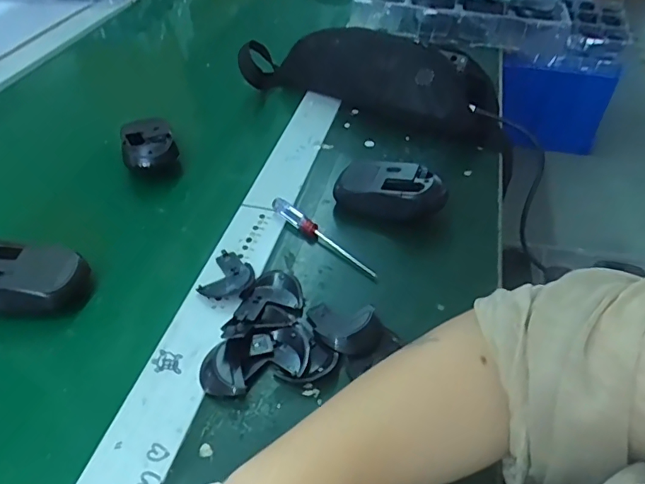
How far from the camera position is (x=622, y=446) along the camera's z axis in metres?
0.244

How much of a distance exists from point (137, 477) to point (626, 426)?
271 millimetres

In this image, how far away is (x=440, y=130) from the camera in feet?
1.788

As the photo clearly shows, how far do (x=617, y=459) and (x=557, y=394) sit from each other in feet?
0.146

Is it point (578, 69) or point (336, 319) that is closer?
point (336, 319)

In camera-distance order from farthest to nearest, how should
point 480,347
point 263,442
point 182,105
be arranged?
point 182,105 > point 263,442 > point 480,347

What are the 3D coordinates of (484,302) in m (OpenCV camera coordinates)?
(0.099, 0.037, 0.302)

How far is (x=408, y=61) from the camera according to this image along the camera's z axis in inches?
21.55

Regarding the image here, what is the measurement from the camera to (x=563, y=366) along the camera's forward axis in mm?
249

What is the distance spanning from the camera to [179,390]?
13.41 inches

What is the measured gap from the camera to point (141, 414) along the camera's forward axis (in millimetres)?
327

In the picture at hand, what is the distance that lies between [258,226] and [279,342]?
0.134 metres

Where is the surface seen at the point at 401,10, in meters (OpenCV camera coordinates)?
(0.119, -0.349, 0.747)

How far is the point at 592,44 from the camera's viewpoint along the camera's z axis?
145.8cm

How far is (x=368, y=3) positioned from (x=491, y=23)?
0.588ft

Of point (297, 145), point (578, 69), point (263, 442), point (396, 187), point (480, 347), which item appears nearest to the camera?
point (480, 347)

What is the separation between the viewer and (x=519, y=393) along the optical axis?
0.860 ft

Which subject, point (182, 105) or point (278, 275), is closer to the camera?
point (278, 275)

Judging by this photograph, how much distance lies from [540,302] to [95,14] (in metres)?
0.878

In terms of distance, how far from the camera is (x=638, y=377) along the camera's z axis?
0.753ft

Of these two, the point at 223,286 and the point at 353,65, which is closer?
the point at 223,286

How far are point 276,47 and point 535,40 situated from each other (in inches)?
25.86

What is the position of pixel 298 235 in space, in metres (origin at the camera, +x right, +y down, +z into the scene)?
(-0.023, -0.006, 0.461)
